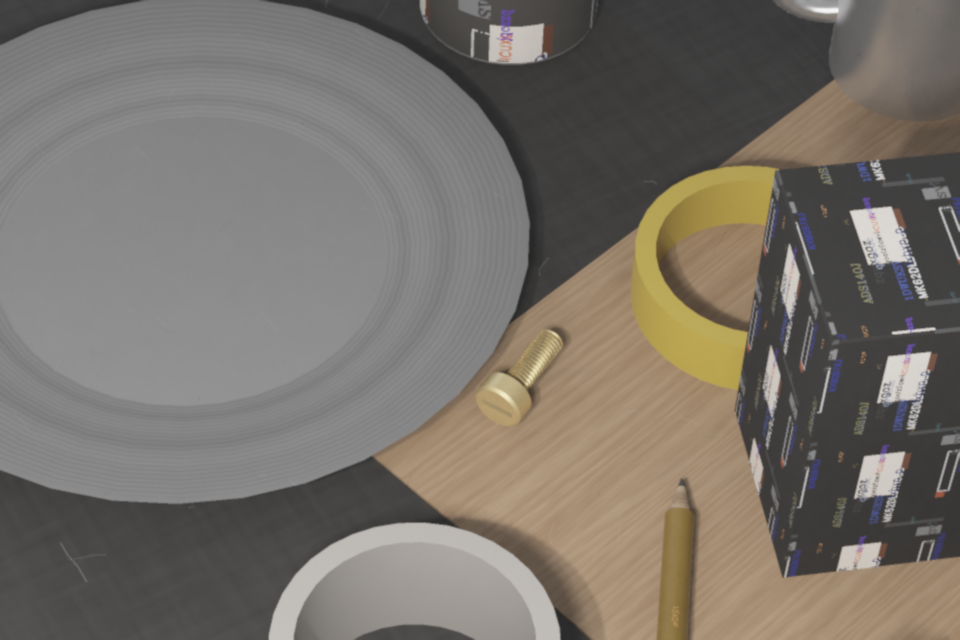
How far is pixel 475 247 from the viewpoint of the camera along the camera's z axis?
916 millimetres

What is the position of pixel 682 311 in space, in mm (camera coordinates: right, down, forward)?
(73, -3, 885)

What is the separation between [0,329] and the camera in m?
0.895

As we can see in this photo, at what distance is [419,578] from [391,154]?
211 millimetres

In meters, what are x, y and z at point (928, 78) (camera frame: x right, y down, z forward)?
(0.177, -0.095, 0.967)

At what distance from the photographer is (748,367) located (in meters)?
0.857

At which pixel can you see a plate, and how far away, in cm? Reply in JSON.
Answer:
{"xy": [238, 248], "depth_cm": 92.6}

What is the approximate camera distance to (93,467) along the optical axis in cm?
84.3

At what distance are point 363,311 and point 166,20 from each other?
165 mm

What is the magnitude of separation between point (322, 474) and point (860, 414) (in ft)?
0.617

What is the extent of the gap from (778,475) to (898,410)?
0.067 m

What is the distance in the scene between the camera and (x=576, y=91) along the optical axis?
99.3 cm

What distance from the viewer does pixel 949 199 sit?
0.783 m

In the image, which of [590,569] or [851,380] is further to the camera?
[590,569]

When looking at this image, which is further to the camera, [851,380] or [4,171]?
[4,171]

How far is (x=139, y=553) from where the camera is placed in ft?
2.760

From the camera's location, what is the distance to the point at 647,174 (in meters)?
0.964

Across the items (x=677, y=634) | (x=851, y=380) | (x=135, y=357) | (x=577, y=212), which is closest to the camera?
(x=851, y=380)
